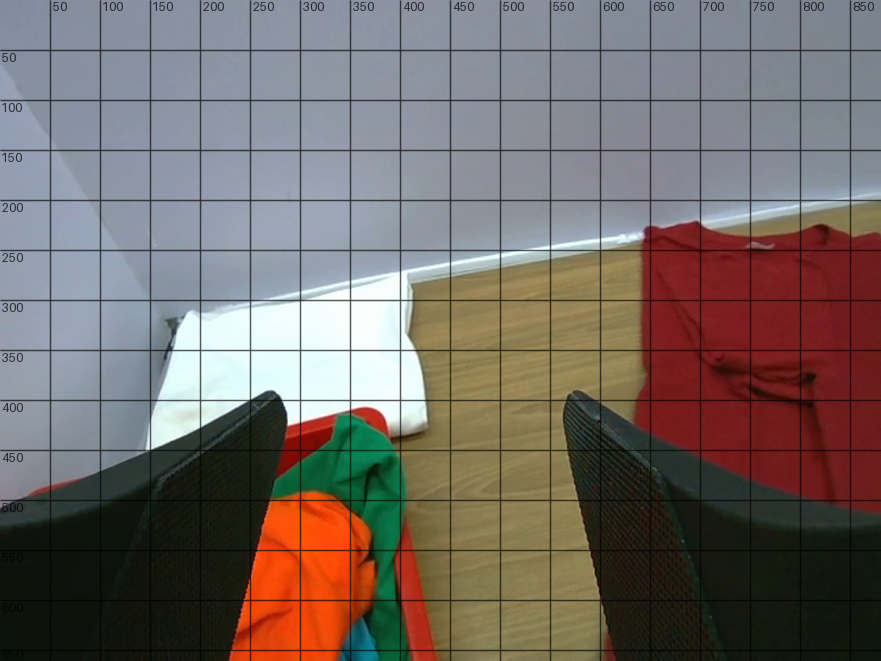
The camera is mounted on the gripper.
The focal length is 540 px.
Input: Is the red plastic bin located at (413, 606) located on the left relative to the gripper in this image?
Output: Yes.
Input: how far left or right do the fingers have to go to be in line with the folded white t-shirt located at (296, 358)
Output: Left by 14.9 centimeters.
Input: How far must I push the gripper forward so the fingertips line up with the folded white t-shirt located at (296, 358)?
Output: 26.6 centimeters.
